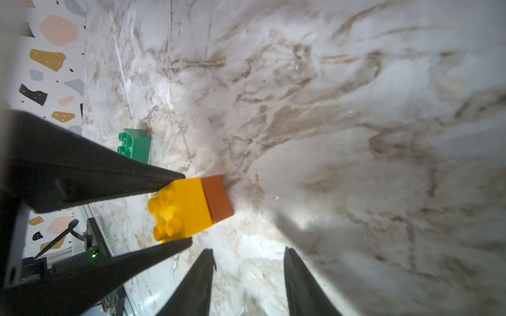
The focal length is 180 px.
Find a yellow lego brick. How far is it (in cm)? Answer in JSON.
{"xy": [178, 205], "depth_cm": 10.5}
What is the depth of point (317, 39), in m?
0.09
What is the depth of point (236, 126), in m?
0.13
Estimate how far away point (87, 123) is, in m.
0.39
